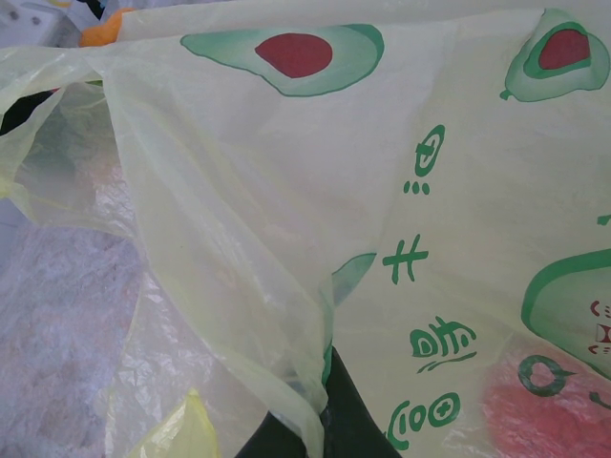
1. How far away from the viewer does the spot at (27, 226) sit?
~56.7 centimetres
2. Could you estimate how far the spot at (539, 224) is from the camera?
~21.2 centimetres
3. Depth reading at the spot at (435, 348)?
~21.8 centimetres
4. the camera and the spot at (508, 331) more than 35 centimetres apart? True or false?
false
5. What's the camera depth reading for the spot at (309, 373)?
~7.8 centimetres
